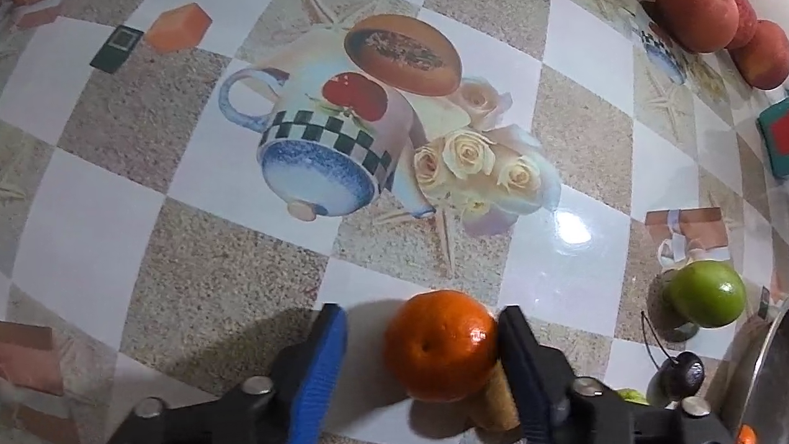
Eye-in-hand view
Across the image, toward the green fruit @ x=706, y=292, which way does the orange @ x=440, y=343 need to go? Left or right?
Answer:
right
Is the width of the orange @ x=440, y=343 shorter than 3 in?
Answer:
yes
